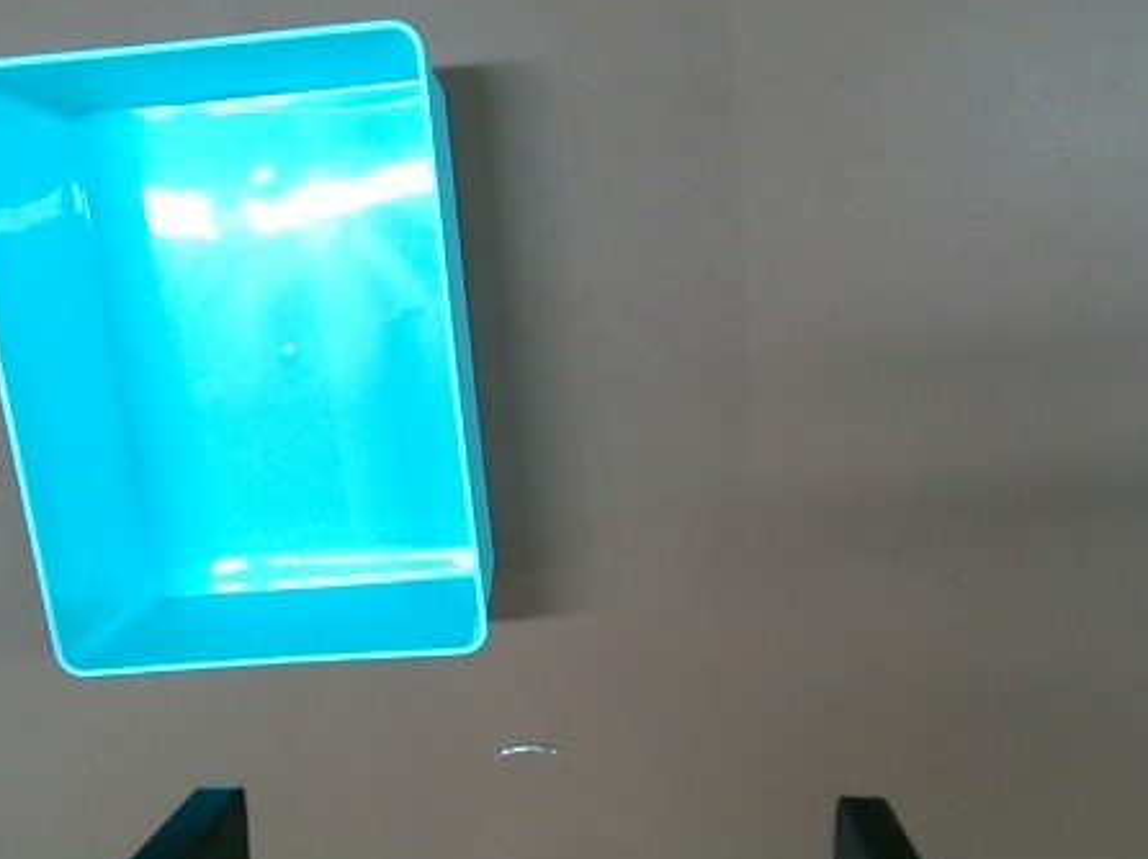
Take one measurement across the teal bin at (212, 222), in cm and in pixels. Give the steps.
Actual span ≈ 32.3 cm
Edge pixels: (185, 42), (249, 661)
Span in pixels = √((249 - 185)² + (661 - 42)²) = 622 px
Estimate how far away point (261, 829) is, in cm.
67.8
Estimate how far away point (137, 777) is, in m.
0.67
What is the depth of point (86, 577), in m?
0.57
